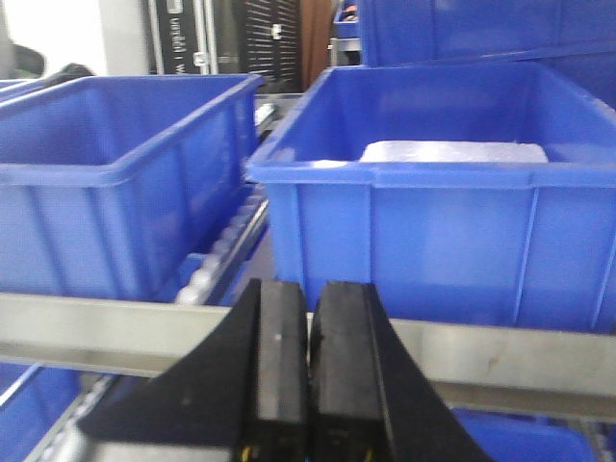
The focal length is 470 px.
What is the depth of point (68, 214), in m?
0.488
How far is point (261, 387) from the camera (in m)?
0.083
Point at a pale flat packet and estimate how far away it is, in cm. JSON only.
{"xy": [452, 150], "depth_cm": 72.7}
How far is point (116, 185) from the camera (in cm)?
46.3
